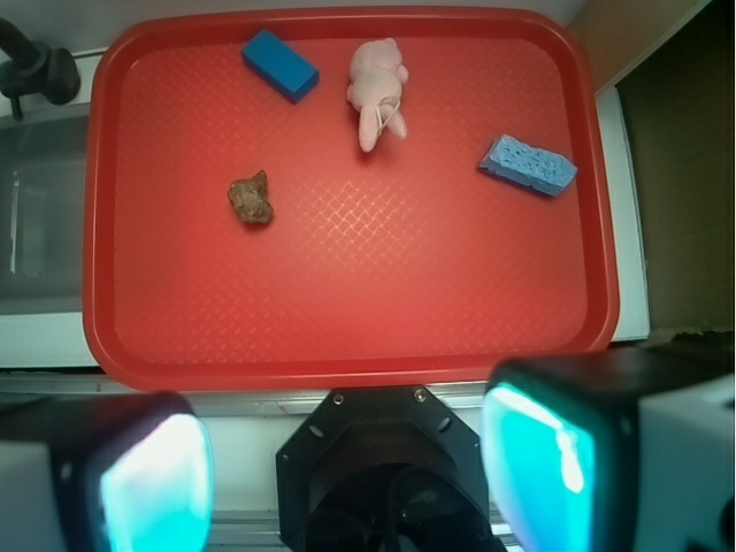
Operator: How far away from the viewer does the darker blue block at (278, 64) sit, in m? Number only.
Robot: 0.305
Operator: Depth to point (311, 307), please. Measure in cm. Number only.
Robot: 30.2
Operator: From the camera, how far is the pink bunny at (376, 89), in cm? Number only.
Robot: 28.6
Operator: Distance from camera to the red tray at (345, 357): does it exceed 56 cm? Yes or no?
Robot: no
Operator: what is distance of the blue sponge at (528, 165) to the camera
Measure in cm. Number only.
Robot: 29.4
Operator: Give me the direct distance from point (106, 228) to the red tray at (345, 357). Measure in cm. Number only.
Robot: 22.1
